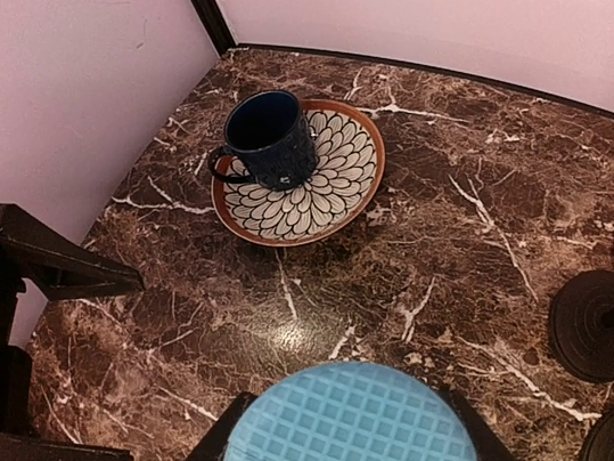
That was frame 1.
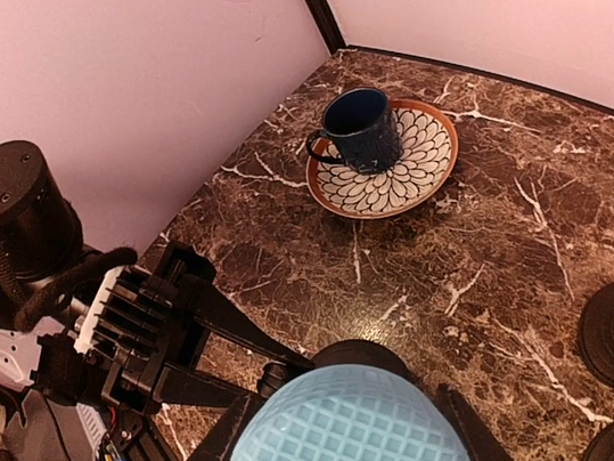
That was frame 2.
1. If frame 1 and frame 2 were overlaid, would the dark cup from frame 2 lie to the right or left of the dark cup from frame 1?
Right
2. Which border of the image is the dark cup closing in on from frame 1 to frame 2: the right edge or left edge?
Right edge
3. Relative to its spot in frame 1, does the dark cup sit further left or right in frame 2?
Right
